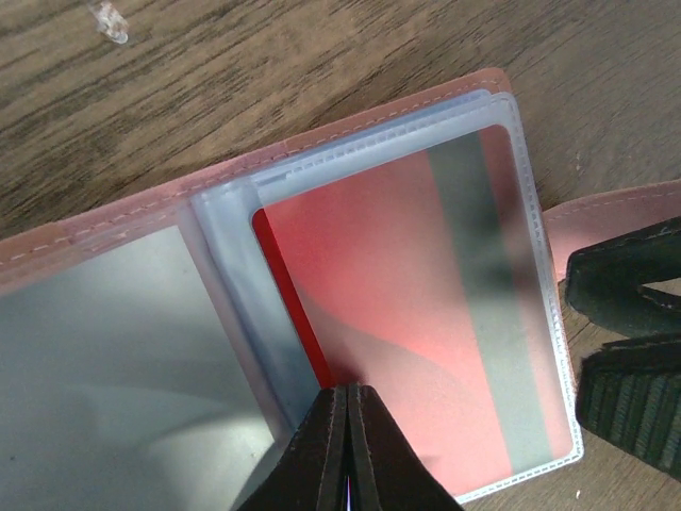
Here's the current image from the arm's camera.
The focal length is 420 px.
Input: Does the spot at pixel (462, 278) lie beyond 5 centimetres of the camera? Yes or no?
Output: Yes.
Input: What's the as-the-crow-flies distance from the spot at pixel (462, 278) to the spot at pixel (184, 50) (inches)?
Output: 2.8 inches.
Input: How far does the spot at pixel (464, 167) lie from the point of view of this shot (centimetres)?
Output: 8.4 centimetres.
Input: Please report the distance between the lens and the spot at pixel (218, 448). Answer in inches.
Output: 3.5 inches.
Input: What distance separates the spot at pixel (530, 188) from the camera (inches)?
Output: 3.4 inches.
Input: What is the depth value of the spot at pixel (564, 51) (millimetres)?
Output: 112 millimetres.
